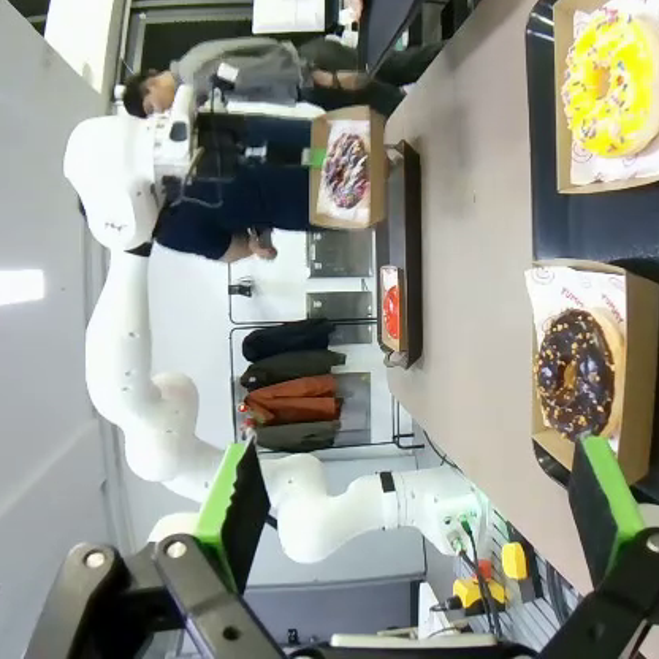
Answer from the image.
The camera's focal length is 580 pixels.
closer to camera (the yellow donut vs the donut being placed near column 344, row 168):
yellow donut
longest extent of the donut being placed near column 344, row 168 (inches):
3.7
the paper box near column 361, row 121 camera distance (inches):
27.1
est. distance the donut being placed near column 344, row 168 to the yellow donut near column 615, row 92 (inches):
17.6
